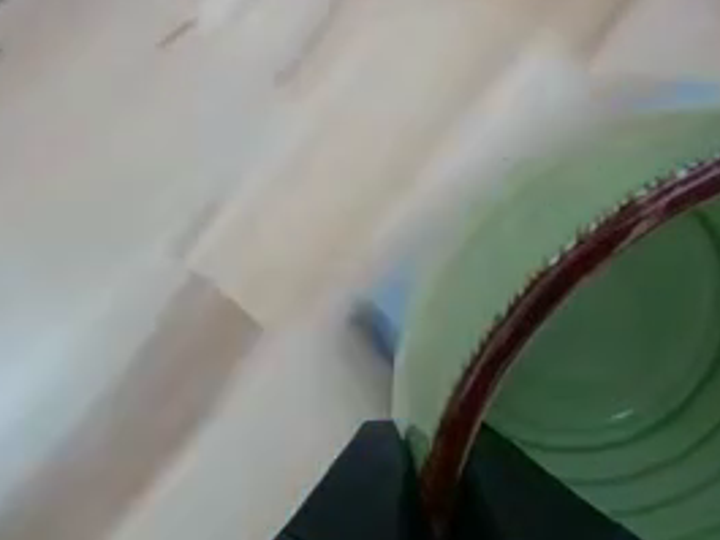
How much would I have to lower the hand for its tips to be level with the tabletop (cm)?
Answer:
15.3 centimeters
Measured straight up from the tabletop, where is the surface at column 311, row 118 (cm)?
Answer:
0.0 centimeters
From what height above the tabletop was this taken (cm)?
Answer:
25.8 centimeters
